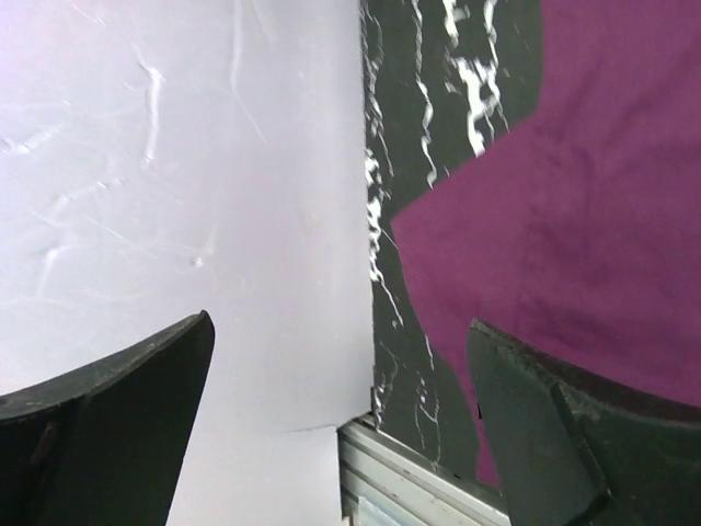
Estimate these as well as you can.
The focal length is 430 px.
Operator: Based on this wrist cam shot, is the purple cloth @ 561,238 left of where the TCP is now? Return a boolean.
Robot: false
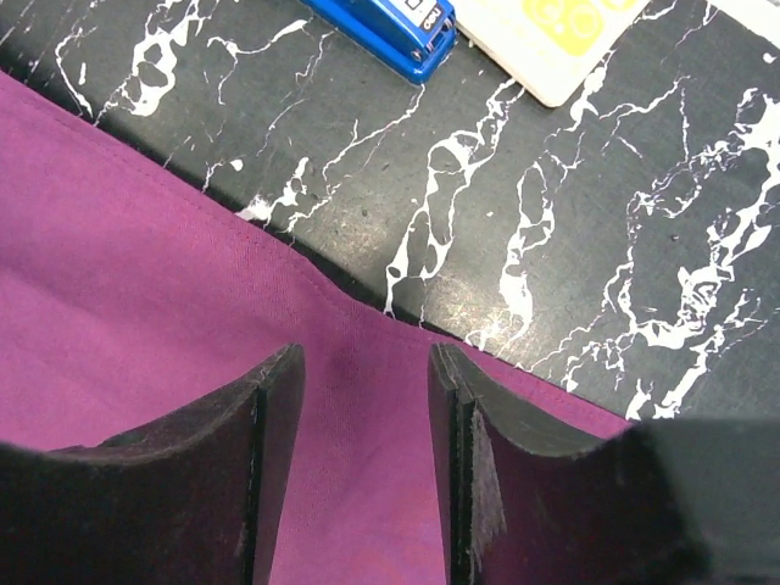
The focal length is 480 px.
Operator: Based on this wrist cam shot, is the purple cloth @ 144,297 left of where the TCP is now? Return a boolean.
Robot: true
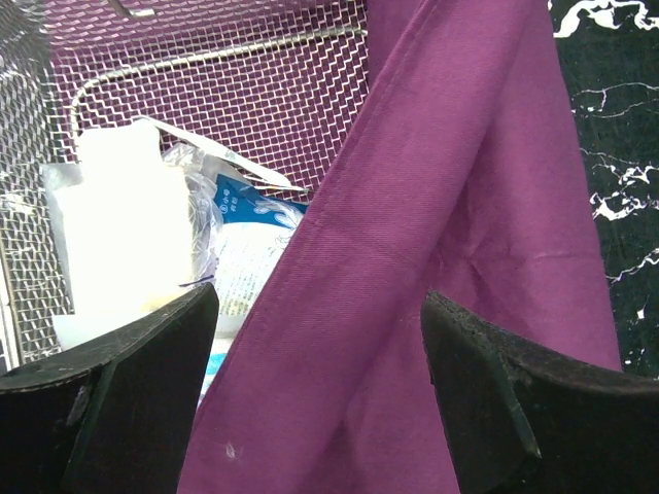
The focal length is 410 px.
Operator: Based on this wrist cam shot, is the purple cloth @ 472,131 left of where the TCP is now? Return a boolean.
Robot: false
